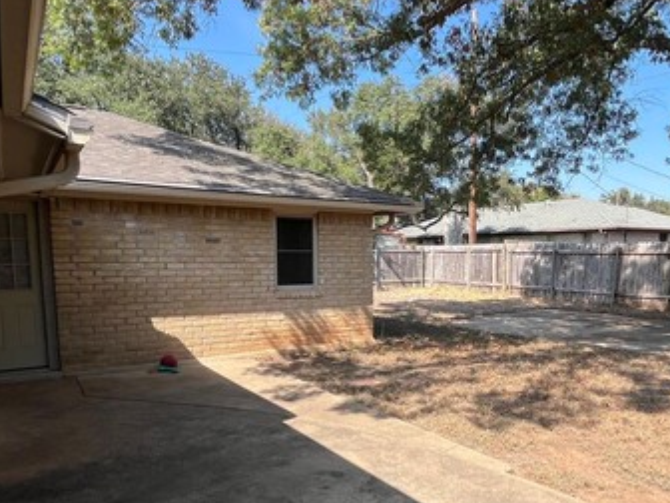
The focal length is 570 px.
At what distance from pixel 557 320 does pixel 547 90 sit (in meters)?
5.64

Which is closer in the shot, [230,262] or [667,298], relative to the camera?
[230,262]

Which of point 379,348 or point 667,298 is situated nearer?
point 379,348

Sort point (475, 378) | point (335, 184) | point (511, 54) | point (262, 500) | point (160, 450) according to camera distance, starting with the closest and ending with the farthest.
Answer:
point (262, 500) → point (160, 450) → point (475, 378) → point (511, 54) → point (335, 184)

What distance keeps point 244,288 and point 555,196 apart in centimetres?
672

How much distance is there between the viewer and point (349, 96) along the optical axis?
942 cm

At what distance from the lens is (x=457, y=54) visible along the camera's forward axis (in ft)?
29.7

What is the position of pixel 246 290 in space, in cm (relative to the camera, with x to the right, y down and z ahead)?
(-134, 64, 890)

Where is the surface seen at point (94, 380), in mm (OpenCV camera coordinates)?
(-2958, 1638, 7234)

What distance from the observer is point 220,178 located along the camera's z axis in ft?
28.8

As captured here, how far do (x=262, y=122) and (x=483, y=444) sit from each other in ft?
95.8

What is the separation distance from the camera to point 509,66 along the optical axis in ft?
29.5

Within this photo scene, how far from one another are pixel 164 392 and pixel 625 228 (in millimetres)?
27508

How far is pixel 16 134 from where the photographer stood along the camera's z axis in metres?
4.19

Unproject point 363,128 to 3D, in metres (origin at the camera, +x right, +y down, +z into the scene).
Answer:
(0.63, -2.41, 11.72)

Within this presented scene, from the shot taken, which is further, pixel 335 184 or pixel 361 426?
pixel 335 184

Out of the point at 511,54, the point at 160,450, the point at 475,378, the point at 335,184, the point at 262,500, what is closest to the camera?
the point at 262,500

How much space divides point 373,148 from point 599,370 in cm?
631

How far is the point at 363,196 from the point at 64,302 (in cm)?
474

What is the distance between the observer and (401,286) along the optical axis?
23968 mm

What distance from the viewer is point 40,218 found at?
7630mm

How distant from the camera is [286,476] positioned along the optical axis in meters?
3.97

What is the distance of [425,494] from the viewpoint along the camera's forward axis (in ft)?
11.8
